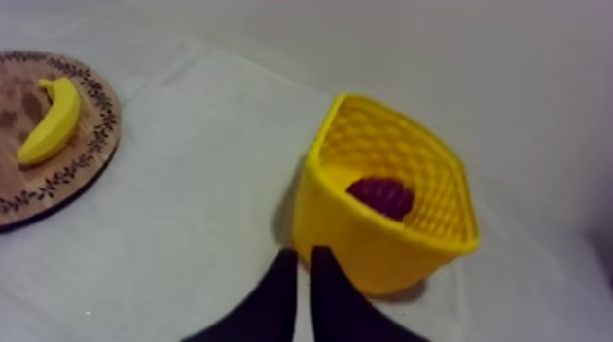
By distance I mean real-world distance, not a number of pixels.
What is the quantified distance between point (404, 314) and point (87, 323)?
0.972 ft

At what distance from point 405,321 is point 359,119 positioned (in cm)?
24.3

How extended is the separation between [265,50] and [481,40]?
0.375 meters

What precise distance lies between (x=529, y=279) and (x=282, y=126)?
1.450 feet

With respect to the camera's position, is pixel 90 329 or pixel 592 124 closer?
pixel 90 329

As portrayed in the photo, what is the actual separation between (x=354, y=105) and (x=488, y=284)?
0.296m

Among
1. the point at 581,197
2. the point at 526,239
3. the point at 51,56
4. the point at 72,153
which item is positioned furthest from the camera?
the point at 581,197

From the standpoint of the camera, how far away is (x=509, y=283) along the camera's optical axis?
1.529ft

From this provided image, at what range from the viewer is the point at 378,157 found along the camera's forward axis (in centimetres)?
49.1

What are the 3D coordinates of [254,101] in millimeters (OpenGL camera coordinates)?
(-77, 102, -548)

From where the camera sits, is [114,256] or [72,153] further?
[72,153]

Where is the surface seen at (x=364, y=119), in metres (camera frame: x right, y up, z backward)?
(0.071, 0.063, -0.461)

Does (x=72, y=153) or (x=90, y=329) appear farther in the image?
(x=72, y=153)

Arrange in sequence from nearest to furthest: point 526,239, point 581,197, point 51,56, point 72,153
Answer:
1. point 72,153
2. point 51,56
3. point 526,239
4. point 581,197

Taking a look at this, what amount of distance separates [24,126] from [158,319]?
26.4cm

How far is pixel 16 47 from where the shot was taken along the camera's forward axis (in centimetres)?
41.6

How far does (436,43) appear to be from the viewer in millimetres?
586

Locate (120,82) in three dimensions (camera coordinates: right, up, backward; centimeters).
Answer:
(-25.1, 11.9, -45.4)

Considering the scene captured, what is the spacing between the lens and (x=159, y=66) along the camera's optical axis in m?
0.518

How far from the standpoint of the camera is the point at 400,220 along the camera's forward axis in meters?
0.424

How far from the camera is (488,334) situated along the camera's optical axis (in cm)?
37.7

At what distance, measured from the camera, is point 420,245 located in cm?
29.6

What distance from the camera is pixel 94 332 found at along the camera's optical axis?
230mm
